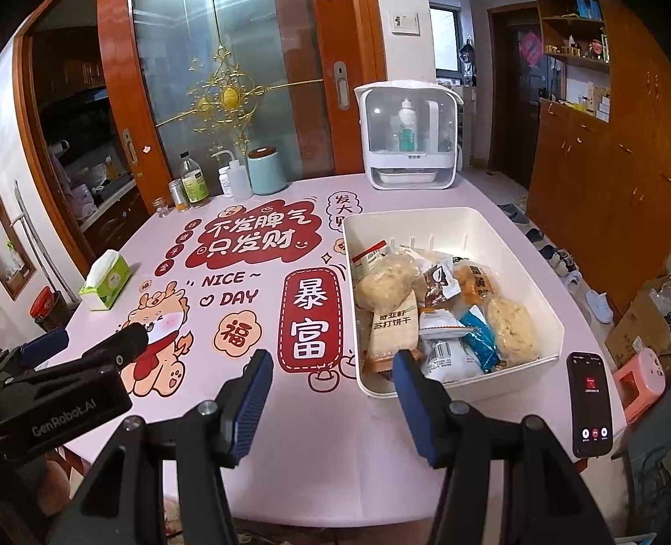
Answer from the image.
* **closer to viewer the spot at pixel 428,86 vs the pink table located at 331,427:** pink table located at 331,427
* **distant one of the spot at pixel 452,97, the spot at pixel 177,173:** spot at pixel 177,173
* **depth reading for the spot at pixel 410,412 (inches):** 3.6
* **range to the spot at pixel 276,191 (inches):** 31.6
